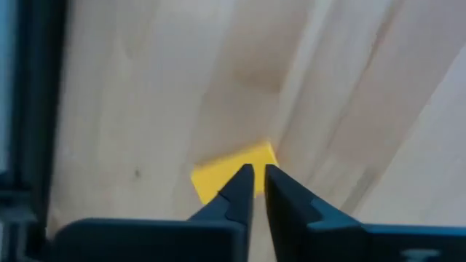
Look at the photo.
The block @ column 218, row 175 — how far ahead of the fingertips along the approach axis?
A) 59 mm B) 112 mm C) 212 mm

A

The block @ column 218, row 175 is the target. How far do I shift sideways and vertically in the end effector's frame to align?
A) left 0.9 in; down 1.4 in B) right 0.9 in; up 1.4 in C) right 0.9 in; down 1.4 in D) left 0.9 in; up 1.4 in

A

